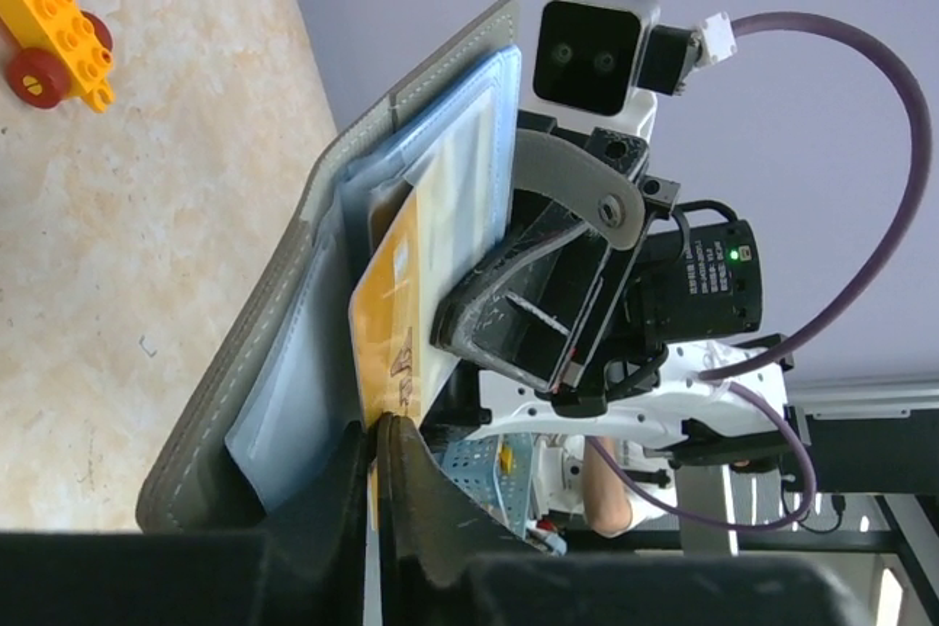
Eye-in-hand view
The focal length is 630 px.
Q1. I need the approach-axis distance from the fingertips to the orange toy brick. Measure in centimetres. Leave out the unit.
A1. 23.0

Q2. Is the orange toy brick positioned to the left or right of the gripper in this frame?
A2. left

